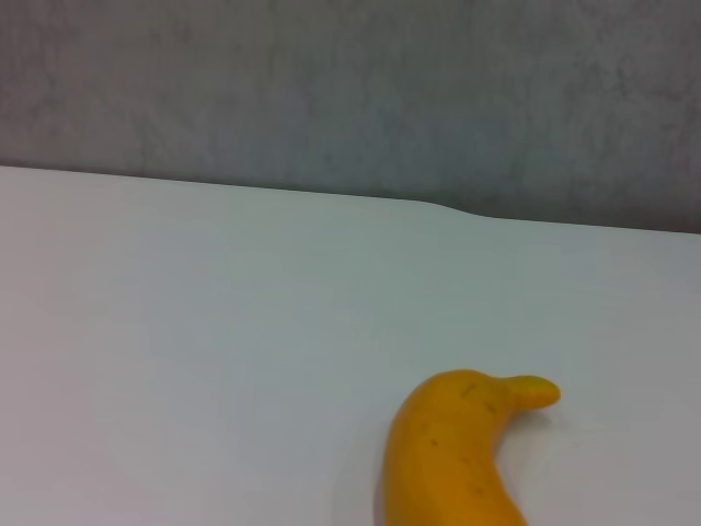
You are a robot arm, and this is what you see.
Of point (472, 87) and point (610, 438), the shallower in depth is point (610, 438).
The depth gap between point (365, 465) and the farther point (426, 263) is 17 cm.
In this image, the depth of point (157, 100) is roughly 50 cm.
From the viewpoint of this photo, point (647, 57) is 49 cm away.
Looking through the camera, point (376, 256) is about 44 cm away.
Point (365, 465) lies at a distance from point (472, 87) of about 33 cm.
